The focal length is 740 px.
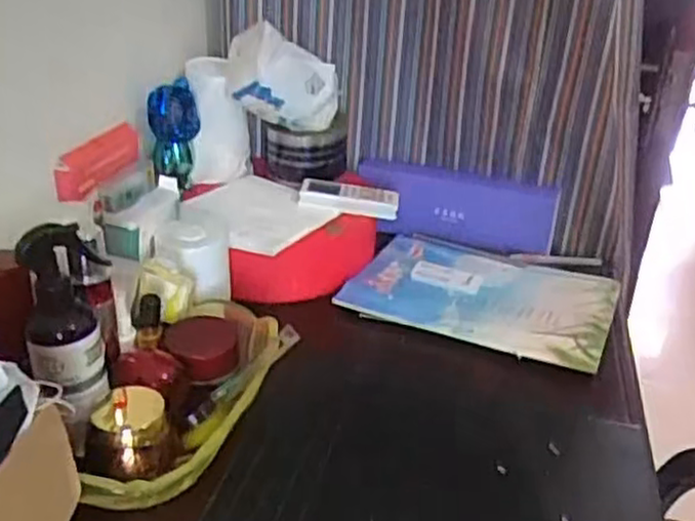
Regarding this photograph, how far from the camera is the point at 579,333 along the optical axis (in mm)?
799

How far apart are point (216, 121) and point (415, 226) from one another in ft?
0.952

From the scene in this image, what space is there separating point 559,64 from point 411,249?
14.16 inches

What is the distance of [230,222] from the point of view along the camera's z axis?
82.6cm

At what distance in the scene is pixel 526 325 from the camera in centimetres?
81.0

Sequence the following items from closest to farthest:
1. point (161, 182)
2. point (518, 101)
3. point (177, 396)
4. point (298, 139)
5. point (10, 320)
point (10, 320) → point (177, 396) → point (161, 182) → point (298, 139) → point (518, 101)

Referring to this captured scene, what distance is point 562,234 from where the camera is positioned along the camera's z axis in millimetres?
979

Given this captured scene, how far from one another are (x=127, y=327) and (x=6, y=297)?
0.136 m

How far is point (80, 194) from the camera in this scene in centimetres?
73.1

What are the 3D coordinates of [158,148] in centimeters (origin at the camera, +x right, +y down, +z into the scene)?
(-22.7, -13.5, 89.0)

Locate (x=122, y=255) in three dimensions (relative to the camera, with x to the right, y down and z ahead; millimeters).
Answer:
(-222, -5, 732)

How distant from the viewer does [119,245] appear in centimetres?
73.4

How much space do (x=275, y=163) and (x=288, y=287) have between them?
0.596 ft

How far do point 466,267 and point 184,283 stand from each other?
1.214 feet

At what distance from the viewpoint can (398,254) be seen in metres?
0.949

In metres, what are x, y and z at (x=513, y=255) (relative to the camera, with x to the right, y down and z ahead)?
(0.213, -0.006, 0.953)

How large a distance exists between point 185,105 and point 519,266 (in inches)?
17.98

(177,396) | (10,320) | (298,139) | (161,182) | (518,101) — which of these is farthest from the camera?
(518,101)

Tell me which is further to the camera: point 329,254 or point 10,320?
point 329,254

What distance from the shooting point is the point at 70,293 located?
568mm

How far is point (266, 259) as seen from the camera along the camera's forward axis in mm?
820

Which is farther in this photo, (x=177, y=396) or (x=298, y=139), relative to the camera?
(x=298, y=139)
